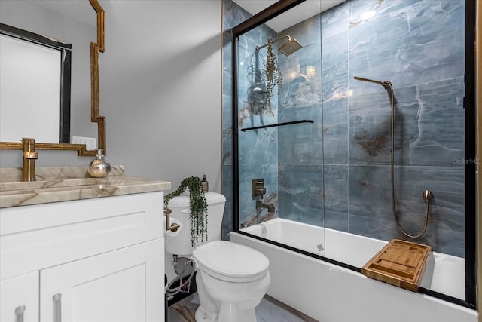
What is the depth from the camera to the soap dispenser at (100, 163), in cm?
120.9
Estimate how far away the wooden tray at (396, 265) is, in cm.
131.3
